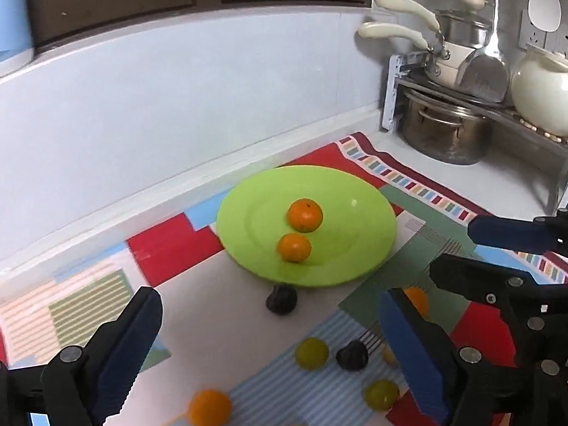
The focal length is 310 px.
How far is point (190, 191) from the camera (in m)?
0.388
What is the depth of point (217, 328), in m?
0.278
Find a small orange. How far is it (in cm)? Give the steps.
Position in the image: (303, 216)
Opposite edges: (286, 215), (322, 215)
Apparent size = 322 − 286 = 36 px
Actual size ≈ 4.2 cm
Depth = focal length × actual size / apparent size = 310 × 4.2 / 36 = 36.2 cm
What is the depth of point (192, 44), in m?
0.307
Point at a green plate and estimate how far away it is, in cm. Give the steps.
Position in the image: (354, 239)
Opposite edges: (218, 213), (394, 238)
Apparent size = √((394 − 218)² + (238 − 213)²) = 178 px
Actual size ≈ 21.2 cm
Depth = focal length × actual size / apparent size = 310 × 21.2 / 178 = 36.9 cm
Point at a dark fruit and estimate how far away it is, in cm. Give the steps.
Position in the image: (280, 301)
Opposite edges: (274, 313), (291, 286)
Apparent size = √((291 − 274)² + (313 − 286)²) = 32 px
Actual size ≈ 2.9 cm
Depth = focal length × actual size / apparent size = 310 × 2.9 / 32 = 28.1 cm
